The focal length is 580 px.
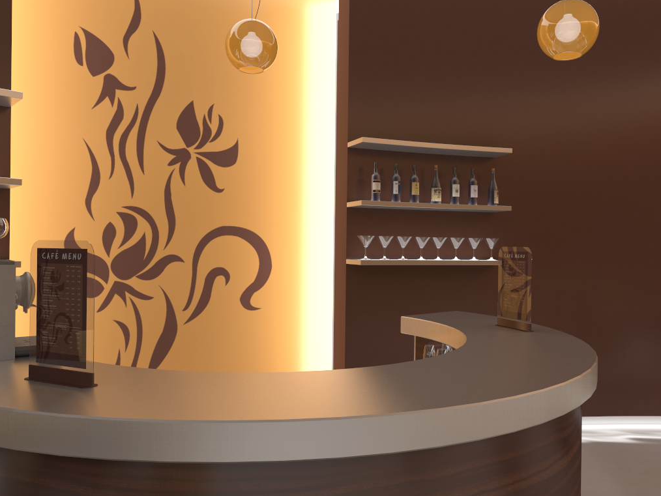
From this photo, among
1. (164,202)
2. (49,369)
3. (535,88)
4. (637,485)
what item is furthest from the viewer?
(535,88)

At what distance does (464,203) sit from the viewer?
15.2 feet

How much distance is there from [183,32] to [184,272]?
6.01 feet

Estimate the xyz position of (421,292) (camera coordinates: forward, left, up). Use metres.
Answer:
(4.53, -0.71, -0.35)

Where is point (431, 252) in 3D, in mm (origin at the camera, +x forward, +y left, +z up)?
(4559, -800, -36)

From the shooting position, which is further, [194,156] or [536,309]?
[536,309]

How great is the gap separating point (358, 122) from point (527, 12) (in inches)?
70.1

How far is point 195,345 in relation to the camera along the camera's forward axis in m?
4.50

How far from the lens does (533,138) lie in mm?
4767

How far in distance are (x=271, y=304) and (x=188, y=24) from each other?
2300 mm

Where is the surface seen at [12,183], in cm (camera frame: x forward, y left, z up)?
(294, 162, 33)

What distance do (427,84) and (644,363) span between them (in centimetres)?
296

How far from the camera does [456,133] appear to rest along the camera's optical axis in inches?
182

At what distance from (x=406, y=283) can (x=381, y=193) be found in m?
0.72

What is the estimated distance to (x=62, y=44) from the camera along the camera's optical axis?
3999 mm

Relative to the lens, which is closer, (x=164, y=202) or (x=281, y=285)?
(x=164, y=202)

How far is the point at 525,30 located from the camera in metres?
4.75

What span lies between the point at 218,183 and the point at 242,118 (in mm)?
573

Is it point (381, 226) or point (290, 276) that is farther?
point (290, 276)

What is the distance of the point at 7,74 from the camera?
315cm

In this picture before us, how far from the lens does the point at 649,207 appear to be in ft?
16.0

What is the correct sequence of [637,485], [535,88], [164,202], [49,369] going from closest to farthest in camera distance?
[49,369] < [637,485] < [164,202] < [535,88]

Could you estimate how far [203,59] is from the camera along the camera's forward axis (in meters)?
4.51
